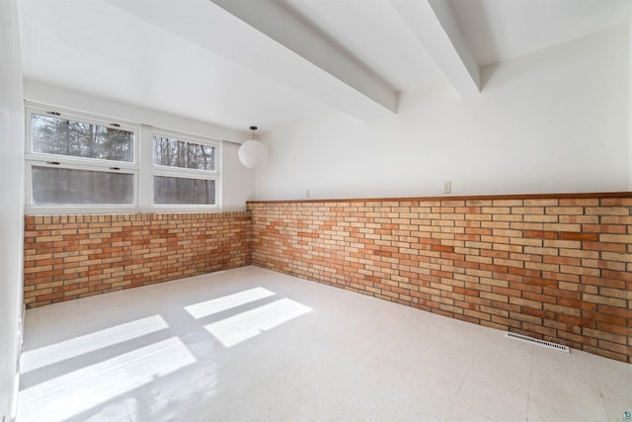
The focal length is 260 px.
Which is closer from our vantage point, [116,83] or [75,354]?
[75,354]

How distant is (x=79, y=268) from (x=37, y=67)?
94.3 inches

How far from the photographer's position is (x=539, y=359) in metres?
2.10

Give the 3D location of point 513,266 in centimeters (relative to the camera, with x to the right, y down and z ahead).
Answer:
(191, 53, 255)

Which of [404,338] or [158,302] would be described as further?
[158,302]

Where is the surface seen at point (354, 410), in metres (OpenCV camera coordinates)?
(0.23, 1.20, 1.59)

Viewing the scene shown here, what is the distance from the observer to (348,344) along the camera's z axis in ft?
7.64

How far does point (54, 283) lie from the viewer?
331cm

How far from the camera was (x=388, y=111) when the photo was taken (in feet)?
11.3

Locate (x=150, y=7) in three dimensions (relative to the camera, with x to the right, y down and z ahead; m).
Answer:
(-1.06, -1.30, 1.69)

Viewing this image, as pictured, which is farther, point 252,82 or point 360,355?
point 252,82

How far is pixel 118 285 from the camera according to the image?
3.80 m

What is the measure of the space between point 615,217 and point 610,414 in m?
1.44

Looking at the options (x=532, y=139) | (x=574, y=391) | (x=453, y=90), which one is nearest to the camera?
(x=574, y=391)

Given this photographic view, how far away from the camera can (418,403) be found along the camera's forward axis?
164 cm

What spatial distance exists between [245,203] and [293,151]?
1552 mm

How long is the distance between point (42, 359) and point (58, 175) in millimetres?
2448

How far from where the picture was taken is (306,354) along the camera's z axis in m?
2.18

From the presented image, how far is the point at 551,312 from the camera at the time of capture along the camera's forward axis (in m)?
2.37

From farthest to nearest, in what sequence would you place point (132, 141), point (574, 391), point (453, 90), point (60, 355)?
point (132, 141), point (453, 90), point (60, 355), point (574, 391)

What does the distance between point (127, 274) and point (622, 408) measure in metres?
5.17

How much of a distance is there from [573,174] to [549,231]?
1.92ft

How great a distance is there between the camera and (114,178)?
3893mm
